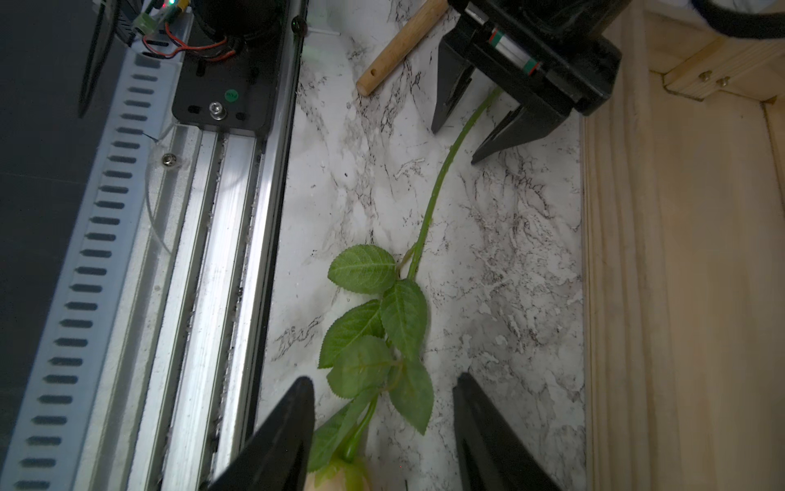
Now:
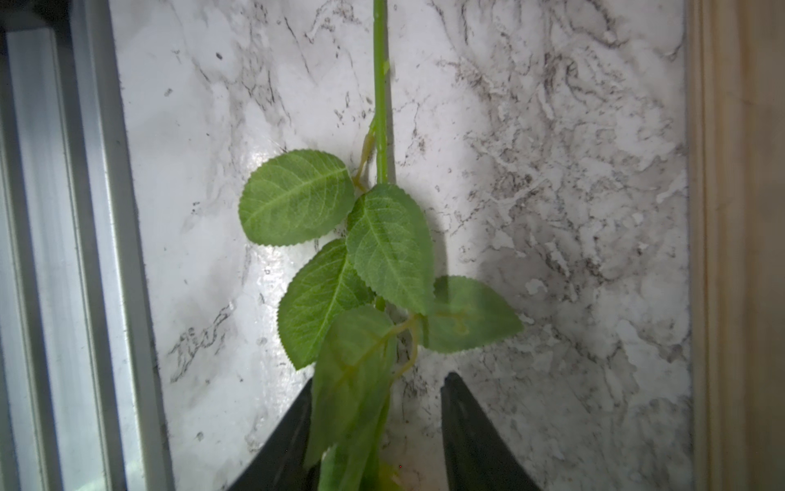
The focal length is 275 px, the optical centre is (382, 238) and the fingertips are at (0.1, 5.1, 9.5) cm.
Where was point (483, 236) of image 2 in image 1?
[475, 304]
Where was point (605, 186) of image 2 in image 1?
[541, 289]
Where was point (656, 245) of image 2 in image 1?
[566, 328]
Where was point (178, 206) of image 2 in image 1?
[303, 249]
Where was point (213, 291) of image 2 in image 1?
[313, 305]
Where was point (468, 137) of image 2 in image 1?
[472, 247]
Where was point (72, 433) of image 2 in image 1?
[196, 378]
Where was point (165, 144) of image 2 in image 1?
[304, 213]
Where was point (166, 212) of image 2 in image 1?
[295, 251]
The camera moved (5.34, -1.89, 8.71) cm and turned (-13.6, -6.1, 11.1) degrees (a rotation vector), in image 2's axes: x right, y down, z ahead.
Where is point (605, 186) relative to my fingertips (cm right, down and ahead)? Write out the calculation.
In image 1: (541, 289)
Lens distortion: small
Corrected for the turn = (541, 289) rotated by (13.6, 6.1, -11.1) degrees = (583, 188)
Parallax in x = 583 − 605 = -22 px
Pixels from centre = 583 − 382 = 201 px
Depth = (focal length × move right − pixels from centre × move ahead) / parallax = (275 × 5.34 − 201 × 8.71) / (-22) = (1468.5 − 1750.71) / (-22) = -282.21 / (-22) = 12.8 cm
Right of the camera ≈ 10.4 cm
Down from the camera ≈ -2.2 cm
From the fingertips = (right, down, depth) − fingertips = (10.4, -2.2, 12.8) − (0.1, 5.1, 9.5) = (10.3, -7.3, 3.3) cm
Is that point where the fingertips would close? no
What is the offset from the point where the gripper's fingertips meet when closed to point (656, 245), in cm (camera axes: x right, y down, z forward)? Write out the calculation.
In image 1: (566, 328)
Lens distortion: small
Corrected for the turn = (566, 328) rotated by (13.6, 6.1, -11.1) degrees = (613, 223)
Parallax in x = 613 − 656 = -43 px
Pixels from centre = 613 − 382 = 231 px
Depth = (focal length × move right − pixels from centre × move ahead) / parallax = (275 × 5.34 − 231 × 8.71) / (-43) = (1468.5 − 2012.01) / (-43) = -543.51 / (-43) = 12.6 cm
Right of the camera = (x − centre x) × depth / focal length = (656 − 382) × 12.6 / 275 = 12.6 cm
Down from the camera = (y − centre y) × depth / focal length = (245 − 238) × 12.6 / 275 = 0.3 cm
From the fingertips = (right, down, depth) − fingertips = (12.6, 0.3, 12.6) − (0.1, 5.1, 9.5) = (12.5, -4.8, 3.1) cm
Is that point where the fingertips would close? no
